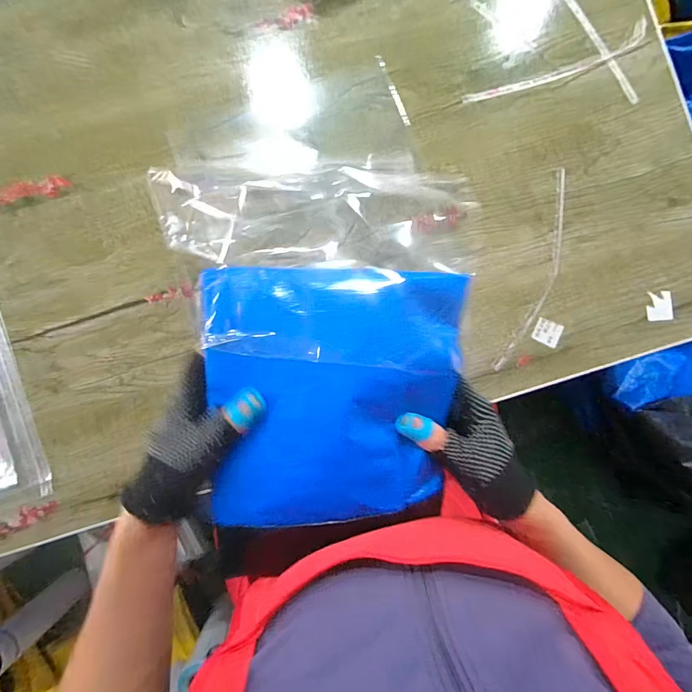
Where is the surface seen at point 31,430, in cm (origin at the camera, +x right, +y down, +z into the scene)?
(-33.6, 9.0, 41.1)

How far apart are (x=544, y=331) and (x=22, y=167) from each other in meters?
0.612

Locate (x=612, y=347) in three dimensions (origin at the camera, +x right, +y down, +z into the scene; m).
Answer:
(0.298, 0.002, 0.431)

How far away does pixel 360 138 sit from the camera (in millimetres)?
442

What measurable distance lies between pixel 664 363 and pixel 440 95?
527 mm

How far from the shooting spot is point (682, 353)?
618 millimetres

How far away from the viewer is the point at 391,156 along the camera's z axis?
1.440 ft

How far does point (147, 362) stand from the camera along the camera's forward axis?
16.65 inches

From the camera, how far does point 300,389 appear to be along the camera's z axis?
282 mm

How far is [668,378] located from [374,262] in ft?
1.678

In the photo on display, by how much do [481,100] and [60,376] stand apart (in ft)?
1.847

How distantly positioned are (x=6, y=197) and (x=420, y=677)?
1.885ft

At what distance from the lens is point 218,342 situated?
28.4 cm

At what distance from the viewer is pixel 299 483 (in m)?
0.286

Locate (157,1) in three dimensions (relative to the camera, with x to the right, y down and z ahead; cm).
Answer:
(-21.5, -39.2, 43.8)

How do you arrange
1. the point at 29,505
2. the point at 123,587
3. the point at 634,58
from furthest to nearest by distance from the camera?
1. the point at 634,58
2. the point at 29,505
3. the point at 123,587

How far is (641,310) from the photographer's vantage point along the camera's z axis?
17.21 inches

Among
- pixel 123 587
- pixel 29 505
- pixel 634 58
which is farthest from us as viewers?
pixel 634 58

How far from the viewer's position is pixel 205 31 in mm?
442

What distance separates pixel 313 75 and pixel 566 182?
31.5 centimetres

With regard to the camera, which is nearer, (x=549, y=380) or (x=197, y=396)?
(x=197, y=396)

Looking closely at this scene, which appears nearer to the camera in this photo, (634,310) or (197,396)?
(197,396)
